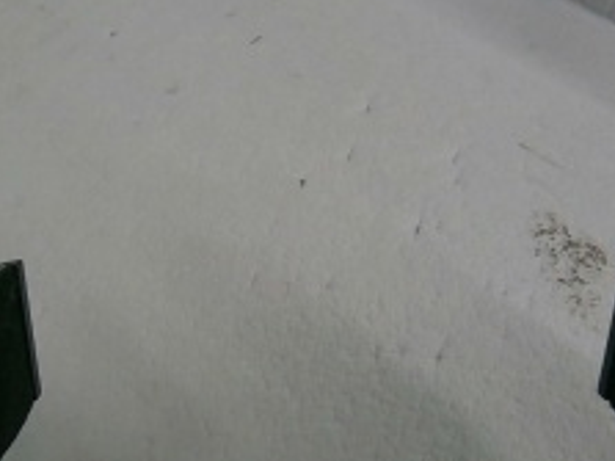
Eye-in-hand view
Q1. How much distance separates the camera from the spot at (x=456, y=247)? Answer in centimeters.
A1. 14.8 cm from the camera.

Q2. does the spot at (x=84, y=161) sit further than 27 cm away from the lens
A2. No

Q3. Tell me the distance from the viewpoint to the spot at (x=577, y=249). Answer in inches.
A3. It's about 5.9 in away.

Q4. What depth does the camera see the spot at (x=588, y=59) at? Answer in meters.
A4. It's about 0.192 m away.

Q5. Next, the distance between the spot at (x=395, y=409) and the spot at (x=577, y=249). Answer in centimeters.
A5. The distance is about 6.3 cm.

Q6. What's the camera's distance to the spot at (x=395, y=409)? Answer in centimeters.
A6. Estimated at 12.4 cm.

